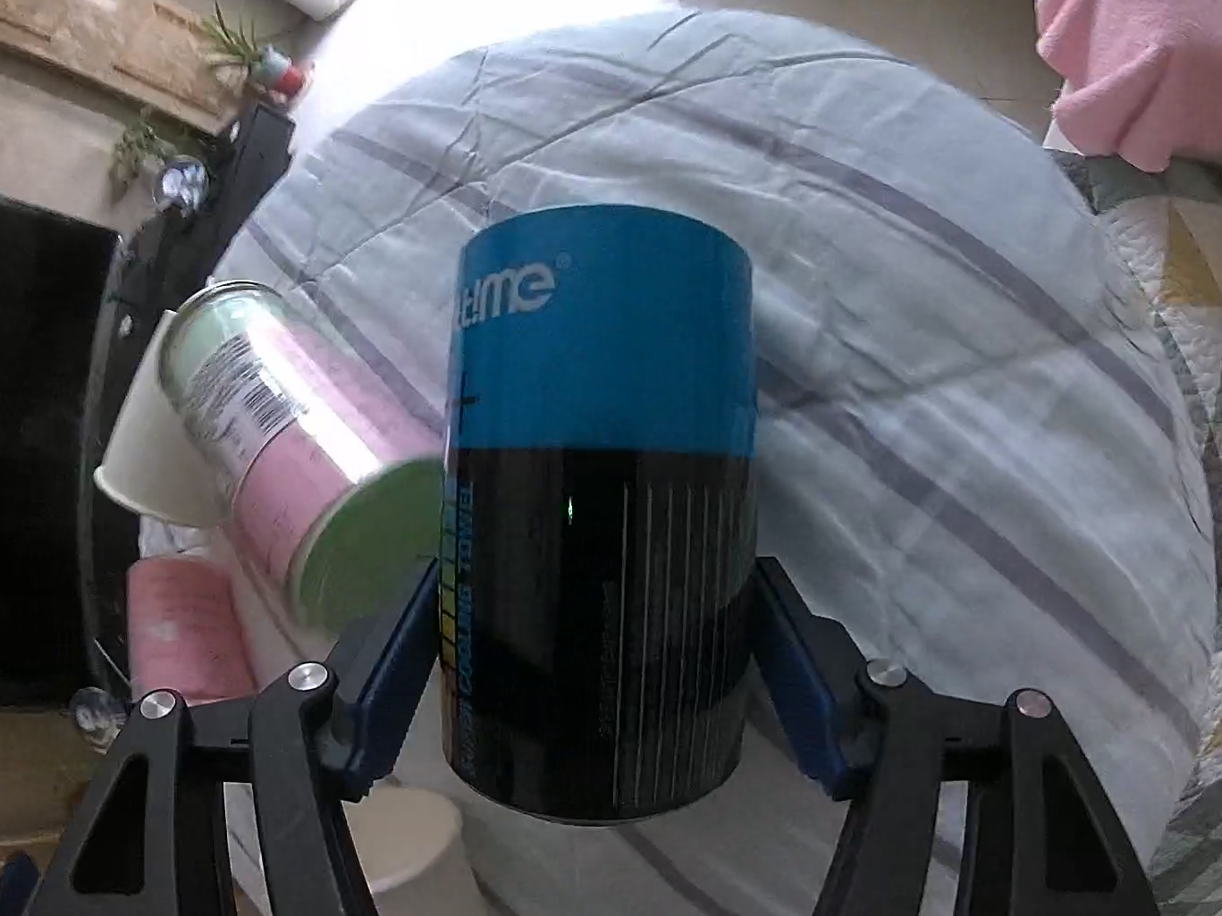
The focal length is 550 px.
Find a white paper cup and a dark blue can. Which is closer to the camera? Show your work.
White paper cup: at (153, 472), depth ≈ 18.3 cm
Dark blue can: at (600, 508), depth ≈ 8.8 cm
Compare the depths: 8.8 < 18.3
Answer: dark blue can
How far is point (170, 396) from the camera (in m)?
0.160
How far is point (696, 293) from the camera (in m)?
0.097
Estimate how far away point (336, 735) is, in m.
0.066
